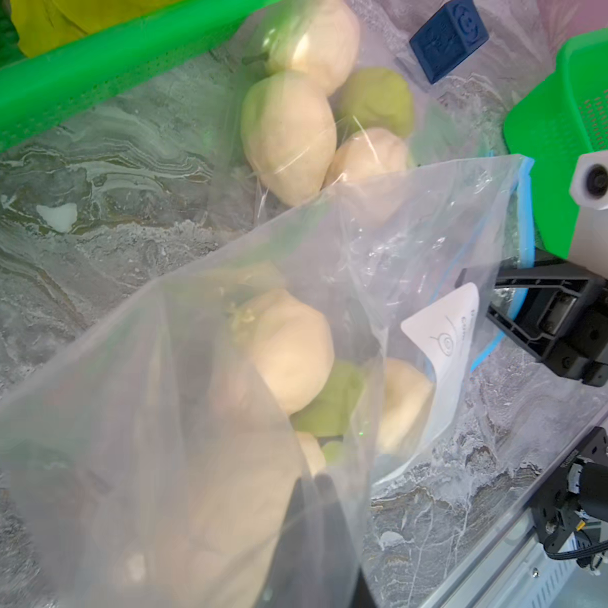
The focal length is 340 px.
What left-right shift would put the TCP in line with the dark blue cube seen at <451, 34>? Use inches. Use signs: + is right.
4.4
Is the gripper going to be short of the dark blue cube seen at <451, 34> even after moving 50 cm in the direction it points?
no
